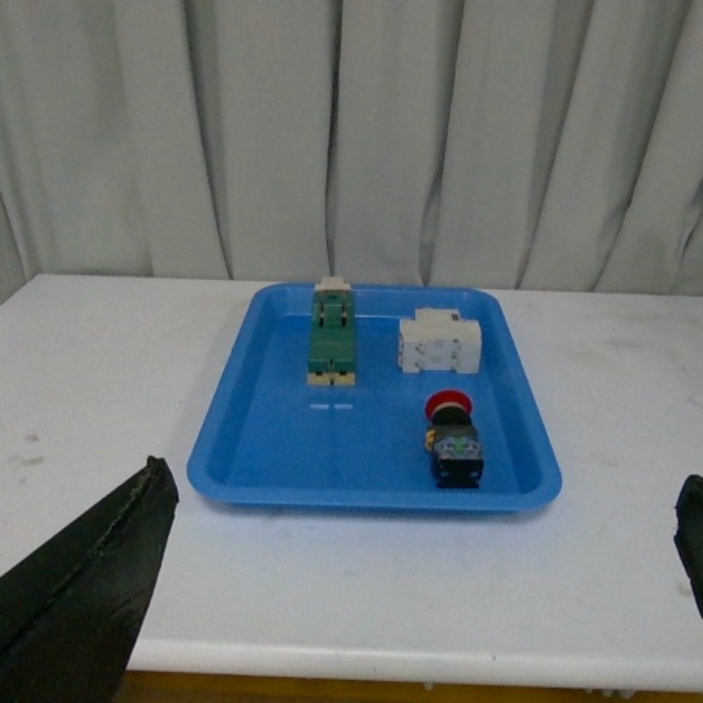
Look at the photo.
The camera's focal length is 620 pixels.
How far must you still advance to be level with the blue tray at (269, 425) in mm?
339 mm
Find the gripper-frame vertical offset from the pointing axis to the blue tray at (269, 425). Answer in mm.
255 mm down
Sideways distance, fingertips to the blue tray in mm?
84 mm left
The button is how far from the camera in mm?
458 mm
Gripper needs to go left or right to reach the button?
right
